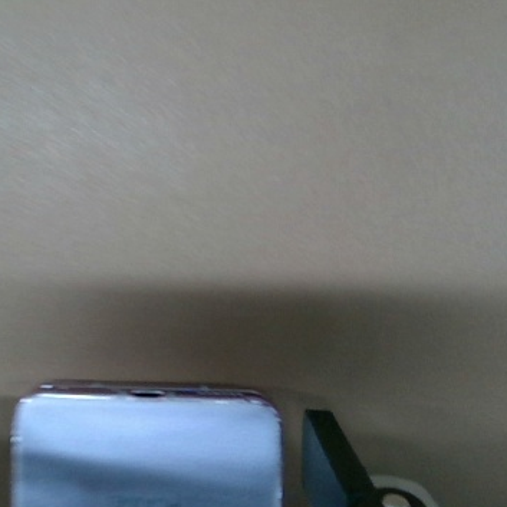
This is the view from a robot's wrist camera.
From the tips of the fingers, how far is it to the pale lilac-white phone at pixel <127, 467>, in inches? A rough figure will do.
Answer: 1
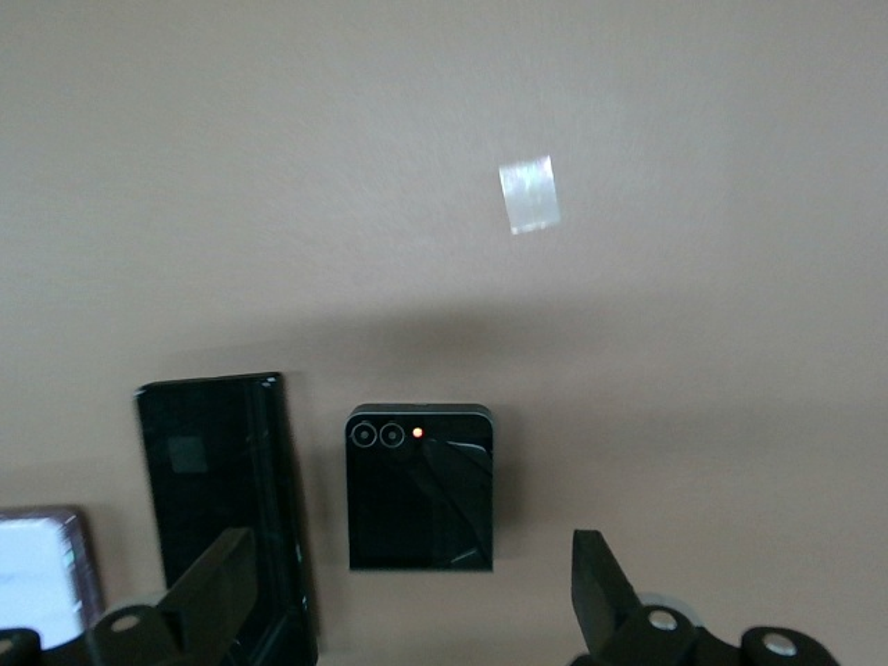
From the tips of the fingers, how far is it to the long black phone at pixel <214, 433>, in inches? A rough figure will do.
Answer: 6
